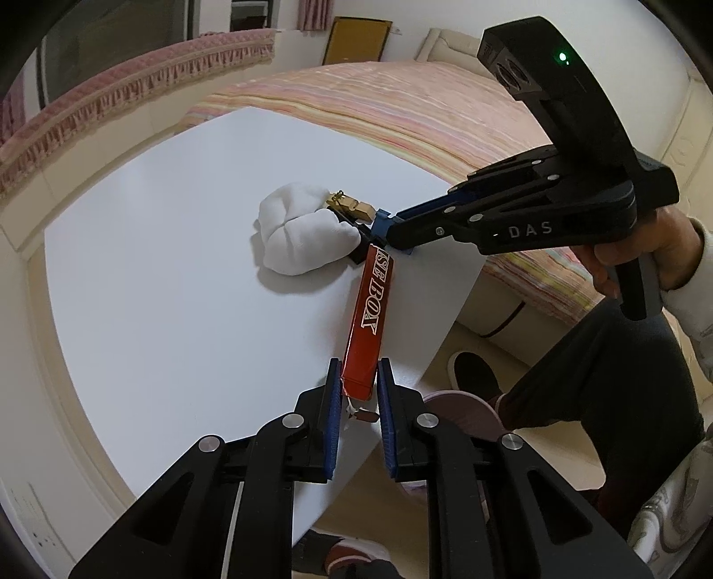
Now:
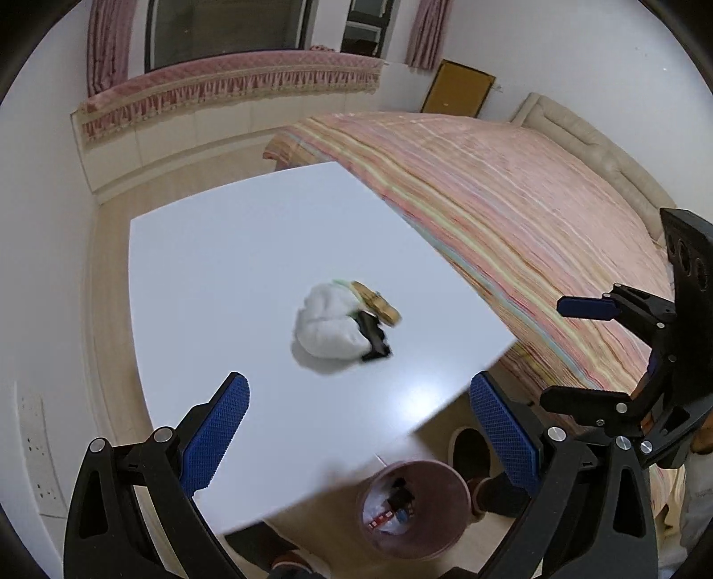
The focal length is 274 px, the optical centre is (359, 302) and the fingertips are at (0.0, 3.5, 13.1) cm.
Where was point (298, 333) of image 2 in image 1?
[261, 258]
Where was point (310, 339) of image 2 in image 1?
[282, 250]
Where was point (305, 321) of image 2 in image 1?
[266, 238]
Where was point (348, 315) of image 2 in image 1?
[321, 207]
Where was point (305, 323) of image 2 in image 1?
[267, 240]
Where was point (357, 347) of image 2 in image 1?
[350, 237]
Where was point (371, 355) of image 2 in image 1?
[361, 252]
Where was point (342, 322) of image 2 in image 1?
[319, 213]
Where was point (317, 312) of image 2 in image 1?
[279, 217]
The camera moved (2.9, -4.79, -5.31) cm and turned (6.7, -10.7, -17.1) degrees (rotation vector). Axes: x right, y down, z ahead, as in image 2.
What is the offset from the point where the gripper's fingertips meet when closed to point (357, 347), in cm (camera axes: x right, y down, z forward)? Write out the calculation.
Same point in image 1: (350, 237)
Lens distortion: small
Corrected for the turn = (350, 237) rotated by (-6.7, 10.7, 17.1) degrees = (415, 277)
Shift in y = 277 - 347 = -70 px
Pixels from centre = 277 - 302 = -25 px
Depth = (focal length * move down - pixels from centre * move ahead) / shift = (274 * (-4.79) - (-25) * (-5.31)) / (-70) = (-1312.46 - 132.75) / (-70) = -1445.21 / (-70) = 20.6 cm
Right of the camera = (x - centre x) * depth / focal length = (357 - 359) * 20.6 / 274 = -0.2 cm
Down from the camera = (y - centre y) * depth / focal length = (347 - 302) * 20.6 / 274 = 3.4 cm
From the fingertips = (right, down, depth) - fingertips = (-0.2, 3.4, 20.6) - (0.0, 3.5, 13.1) = (-0.2, -0.1, 7.5) cm
Between the fingers? no
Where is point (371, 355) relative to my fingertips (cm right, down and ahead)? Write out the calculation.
Same point in image 1: (361, 252)
Lens distortion: small
Corrected for the turn = (361, 252) rotated by (-6.7, 10.7, 17.1) degrees = (422, 294)
Shift in y = 294 - 355 = -61 px
Pixels from centre = 294 - 302 = -8 px
Depth = (focal length * move down - pixels from centre * move ahead) / shift = (274 * (-4.79) - (-8) * (-5.31)) / (-61) = (-1312.46 - 42.48) / (-61) = -1354.94 / (-61) = 22.2 cm
Right of the camera = (x - centre x) * depth / focal length = (371 - 359) * 22.2 / 274 = 1.0 cm
Down from the camera = (y - centre y) * depth / focal length = (355 - 302) * 22.2 / 274 = 4.3 cm
From the fingertips = (right, down, depth) - fingertips = (1.0, 4.3, 22.2) - (0.0, 3.5, 13.1) = (1.0, 0.8, 9.1) cm
Between the fingers? no
